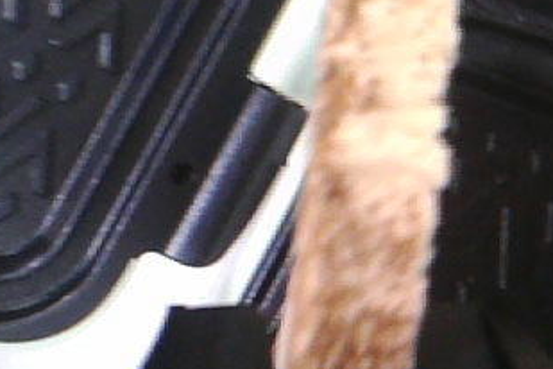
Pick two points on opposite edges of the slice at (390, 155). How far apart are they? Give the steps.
Actual size ≈ 1.6 cm
Edges: (312, 145), (449, 163)
Size in the image = √((449 - 312)² + (163 - 145)²) = 138 px
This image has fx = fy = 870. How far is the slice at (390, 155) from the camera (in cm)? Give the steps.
Distance = focal length · actual size / size in the image = 870 · 1.6 / 138 = 10.1 cm
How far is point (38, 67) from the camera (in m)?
0.209
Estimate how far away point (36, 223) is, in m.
0.217
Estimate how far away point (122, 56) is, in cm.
21.7
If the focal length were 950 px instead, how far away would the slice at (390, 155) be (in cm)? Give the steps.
Distance = focal length · actual size / size in the image = 950 · 1.6 / 138 = 11.0 cm
